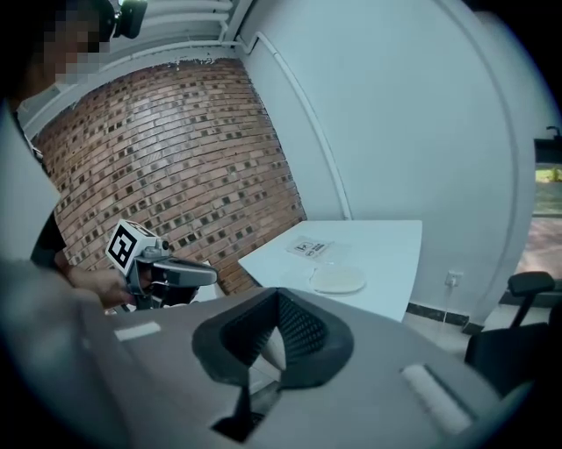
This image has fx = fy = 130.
**Question:** Does the camera see point column 214, row 124 at a greater distance than point column 166, row 182?
**Answer:** Yes

**Question:** Find the distance between point column 329, row 133 and the camera. Give it in cm.
**Answer:** 66.6

**Question:** What is the distance between the camera and point column 358, row 267, in cm?
**Answer:** 38.3

**Question:** Does the camera see point column 221, row 286 at a greater distance than point column 399, row 259?
**Answer:** Yes

